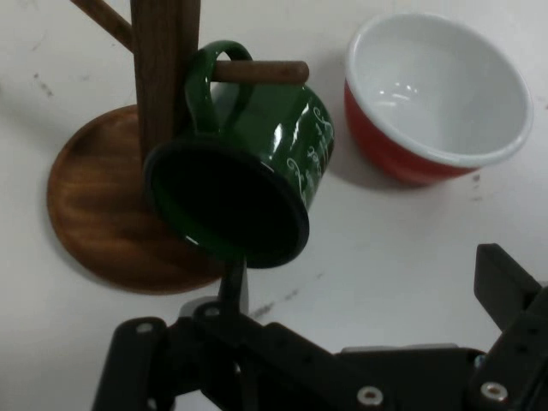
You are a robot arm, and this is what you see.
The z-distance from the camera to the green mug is 0.324 m.
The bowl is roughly 0.143 m across.
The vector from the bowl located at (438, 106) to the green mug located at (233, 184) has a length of 0.218 m.
